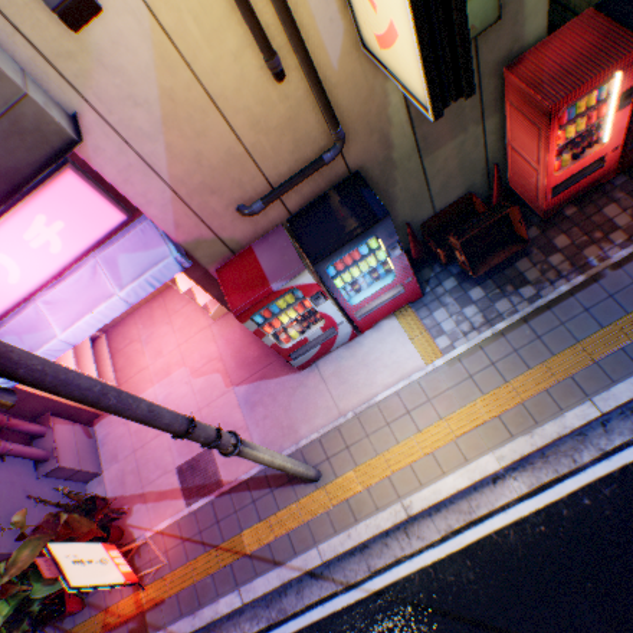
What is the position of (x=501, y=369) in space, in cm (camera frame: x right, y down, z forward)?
(257, 76, 636)

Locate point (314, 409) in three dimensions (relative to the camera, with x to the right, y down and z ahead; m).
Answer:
(-0.04, 1.51, 7.19)

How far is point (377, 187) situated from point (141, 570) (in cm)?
698

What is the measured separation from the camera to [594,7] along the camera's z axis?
5811mm

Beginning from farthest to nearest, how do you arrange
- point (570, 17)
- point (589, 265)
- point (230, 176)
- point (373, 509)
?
1. point (570, 17)
2. point (589, 265)
3. point (373, 509)
4. point (230, 176)

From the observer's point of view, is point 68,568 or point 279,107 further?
point 68,568

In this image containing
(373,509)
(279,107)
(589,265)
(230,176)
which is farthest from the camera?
(589,265)

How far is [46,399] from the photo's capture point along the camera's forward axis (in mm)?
7929

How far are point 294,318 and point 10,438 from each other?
531 centimetres

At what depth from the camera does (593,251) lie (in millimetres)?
6647

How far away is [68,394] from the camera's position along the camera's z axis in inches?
120

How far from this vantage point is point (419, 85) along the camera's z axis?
390 centimetres

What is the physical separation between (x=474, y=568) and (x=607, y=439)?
2.35 metres

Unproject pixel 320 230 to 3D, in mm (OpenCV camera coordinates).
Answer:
(43, -1029, 5961)

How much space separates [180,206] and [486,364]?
4.53m

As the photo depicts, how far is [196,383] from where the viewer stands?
834 centimetres

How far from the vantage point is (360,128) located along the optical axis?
19.0 ft

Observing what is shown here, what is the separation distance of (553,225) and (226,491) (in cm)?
647

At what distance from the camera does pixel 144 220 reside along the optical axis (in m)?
5.98

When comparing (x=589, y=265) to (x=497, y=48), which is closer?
(x=497, y=48)

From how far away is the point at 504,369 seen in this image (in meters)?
6.34

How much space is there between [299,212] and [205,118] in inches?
67.3

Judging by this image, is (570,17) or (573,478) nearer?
(573,478)
